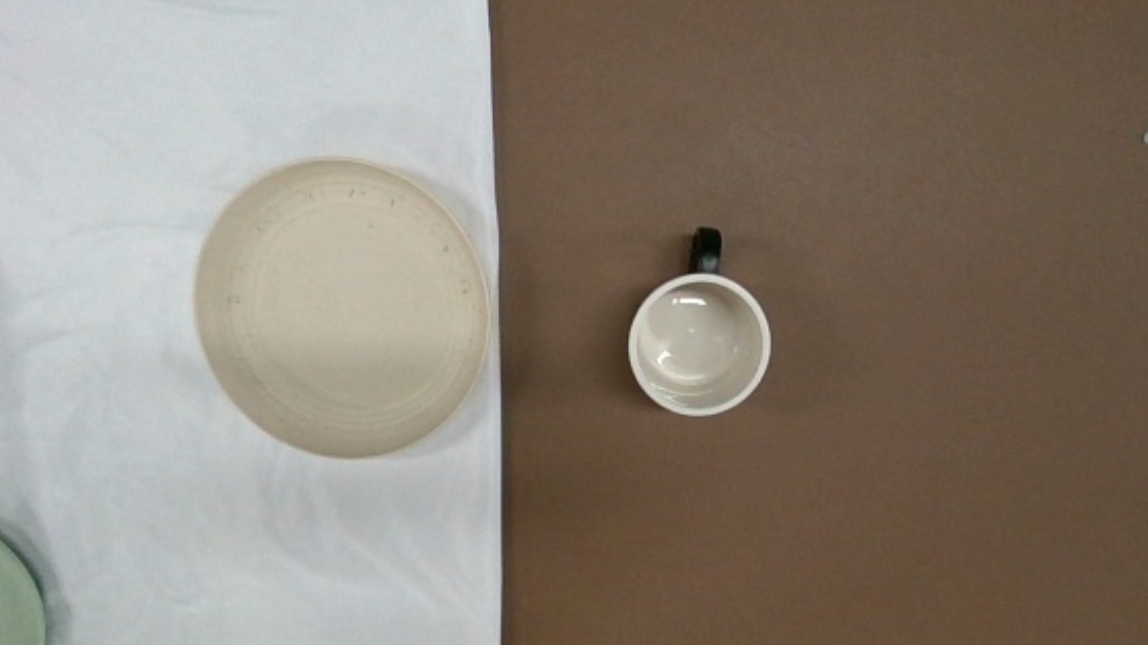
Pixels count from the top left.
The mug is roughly 10.4 cm across.
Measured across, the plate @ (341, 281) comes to 22.4 cm.
